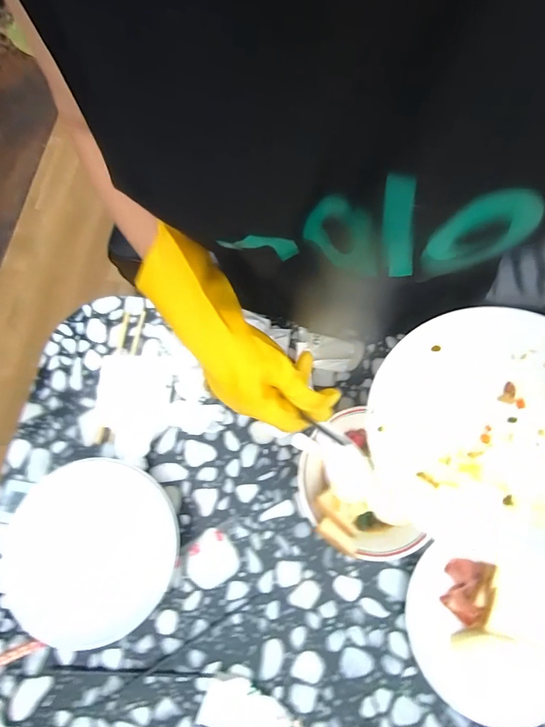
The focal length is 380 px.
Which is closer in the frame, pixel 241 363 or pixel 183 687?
pixel 241 363

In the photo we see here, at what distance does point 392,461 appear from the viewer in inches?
16.11

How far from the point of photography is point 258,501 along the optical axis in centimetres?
56.0

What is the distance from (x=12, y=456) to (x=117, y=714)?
37.8 cm

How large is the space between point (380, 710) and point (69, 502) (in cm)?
49.9

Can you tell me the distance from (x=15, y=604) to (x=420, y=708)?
54.7cm

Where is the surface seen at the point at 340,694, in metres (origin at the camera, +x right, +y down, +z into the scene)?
(0.089, 0.430, 0.487)

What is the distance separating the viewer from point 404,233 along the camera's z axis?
228 millimetres

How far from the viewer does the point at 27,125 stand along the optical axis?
5.436ft

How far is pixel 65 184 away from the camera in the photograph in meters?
1.49

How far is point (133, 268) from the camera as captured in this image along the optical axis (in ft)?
3.39

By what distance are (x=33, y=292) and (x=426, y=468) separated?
58.19 inches

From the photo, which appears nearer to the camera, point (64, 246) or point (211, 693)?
point (211, 693)

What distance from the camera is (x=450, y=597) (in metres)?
0.49

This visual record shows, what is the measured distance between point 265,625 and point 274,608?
0.02 metres

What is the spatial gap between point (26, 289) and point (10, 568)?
45.52 inches

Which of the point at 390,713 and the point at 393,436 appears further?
the point at 390,713

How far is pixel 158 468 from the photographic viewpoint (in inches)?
22.59

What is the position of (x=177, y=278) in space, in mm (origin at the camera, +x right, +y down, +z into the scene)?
(-80, -73, 328)

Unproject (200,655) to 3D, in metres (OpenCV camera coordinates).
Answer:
(-0.096, 0.389, 0.506)

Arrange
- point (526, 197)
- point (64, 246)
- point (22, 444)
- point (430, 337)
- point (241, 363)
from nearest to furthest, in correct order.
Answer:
point (526, 197), point (241, 363), point (430, 337), point (22, 444), point (64, 246)

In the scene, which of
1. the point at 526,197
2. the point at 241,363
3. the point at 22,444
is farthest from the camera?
the point at 22,444

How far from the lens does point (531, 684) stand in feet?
1.52
